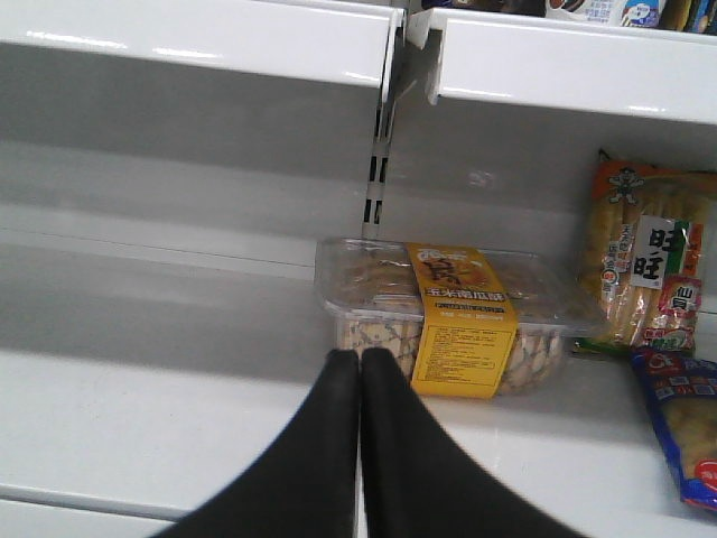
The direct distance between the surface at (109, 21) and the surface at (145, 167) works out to 17 inches.
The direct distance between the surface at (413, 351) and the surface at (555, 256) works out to 10 inches.
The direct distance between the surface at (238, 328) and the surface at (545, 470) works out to 12 inches.
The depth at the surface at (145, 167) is 25 inches.
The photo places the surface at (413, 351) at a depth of 17 inches.
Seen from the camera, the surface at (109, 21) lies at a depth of 9 inches.
